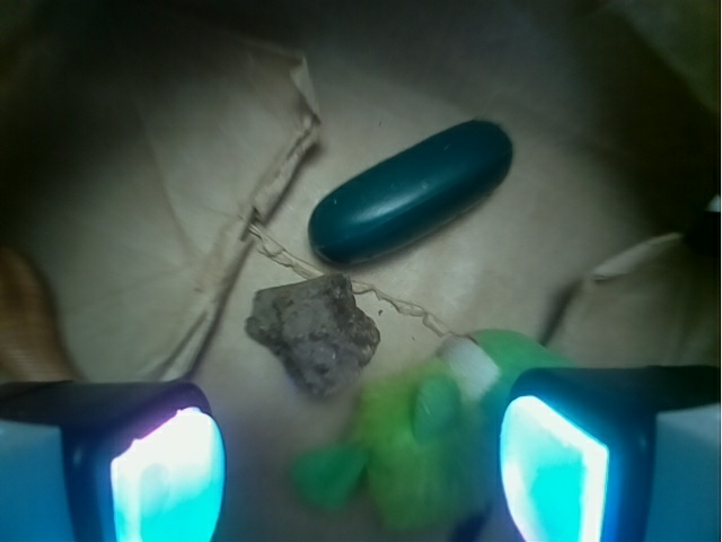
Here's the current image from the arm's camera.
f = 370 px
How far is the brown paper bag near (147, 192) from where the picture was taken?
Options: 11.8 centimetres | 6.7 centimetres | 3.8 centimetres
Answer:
11.8 centimetres
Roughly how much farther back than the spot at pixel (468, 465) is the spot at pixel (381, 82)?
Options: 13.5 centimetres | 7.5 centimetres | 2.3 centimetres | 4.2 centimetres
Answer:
4.2 centimetres
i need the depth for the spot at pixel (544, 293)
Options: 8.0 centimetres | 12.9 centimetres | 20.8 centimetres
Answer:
12.9 centimetres
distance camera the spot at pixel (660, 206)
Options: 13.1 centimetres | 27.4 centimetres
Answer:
13.1 centimetres
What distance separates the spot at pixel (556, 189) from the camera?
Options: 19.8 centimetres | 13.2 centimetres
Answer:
13.2 centimetres
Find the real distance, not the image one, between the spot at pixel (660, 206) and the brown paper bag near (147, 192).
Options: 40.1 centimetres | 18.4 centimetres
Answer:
18.4 centimetres
